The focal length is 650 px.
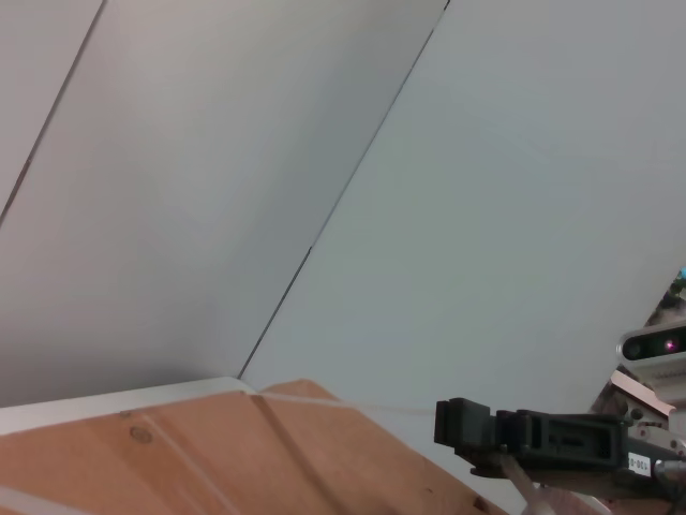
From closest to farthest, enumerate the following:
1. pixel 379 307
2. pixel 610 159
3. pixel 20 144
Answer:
1. pixel 20 144
2. pixel 610 159
3. pixel 379 307

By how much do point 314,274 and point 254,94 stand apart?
0.830ft

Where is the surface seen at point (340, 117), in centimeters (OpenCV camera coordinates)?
(0.5, -17.5, 80.1)

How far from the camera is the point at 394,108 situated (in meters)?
0.818

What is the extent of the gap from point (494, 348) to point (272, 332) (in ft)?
0.991

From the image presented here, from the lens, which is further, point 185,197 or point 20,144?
point 185,197

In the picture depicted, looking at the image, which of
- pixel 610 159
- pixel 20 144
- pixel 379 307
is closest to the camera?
pixel 20 144

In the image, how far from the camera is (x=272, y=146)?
0.767 m

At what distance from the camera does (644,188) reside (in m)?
0.687

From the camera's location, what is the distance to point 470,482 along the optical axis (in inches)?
29.76

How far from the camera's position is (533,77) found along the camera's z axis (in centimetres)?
74.2

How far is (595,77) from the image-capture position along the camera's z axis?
2.338 ft

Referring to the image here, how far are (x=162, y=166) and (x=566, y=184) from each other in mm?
440

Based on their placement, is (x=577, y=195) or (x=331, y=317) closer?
(x=577, y=195)

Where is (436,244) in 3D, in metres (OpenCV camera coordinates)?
(0.122, -0.020, 0.788)

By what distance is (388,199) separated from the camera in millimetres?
819

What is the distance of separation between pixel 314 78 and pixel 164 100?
179mm

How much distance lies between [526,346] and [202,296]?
392mm

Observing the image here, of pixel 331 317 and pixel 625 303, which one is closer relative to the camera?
pixel 625 303

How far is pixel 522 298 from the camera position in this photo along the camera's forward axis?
0.740 meters

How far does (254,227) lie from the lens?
2.656ft

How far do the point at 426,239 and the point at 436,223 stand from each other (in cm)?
2.3

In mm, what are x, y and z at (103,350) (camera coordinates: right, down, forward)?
(-272, 105, 769)
